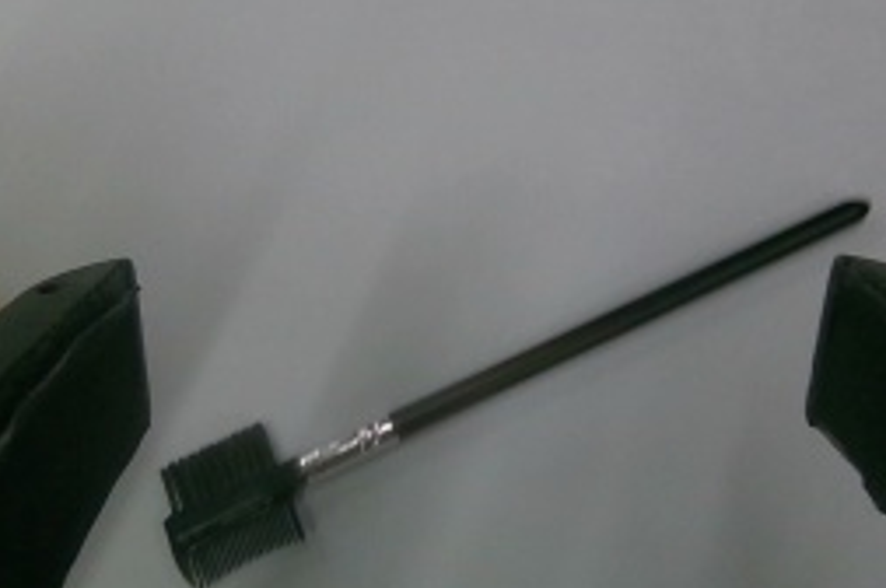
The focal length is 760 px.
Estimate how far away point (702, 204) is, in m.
0.171
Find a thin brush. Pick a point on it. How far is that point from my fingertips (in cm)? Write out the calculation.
Where the fingertips would meet: at (465, 292), depth ≈ 11.4 cm
Thin brush: at (232, 491), depth ≈ 15.2 cm
Ahead = object depth - fingertip depth = 15.2 - 11.4 = 3.8 cm
Right of the fingertips ≈ -4.3 cm
Down from the fingertips ≈ 4.3 cm
Total distance = √(ahead² + right² + down²) = √(3.8² + (-4.3)² + 4.3²) = 7.2 cm
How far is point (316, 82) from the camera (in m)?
0.185
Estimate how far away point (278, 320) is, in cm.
16.6
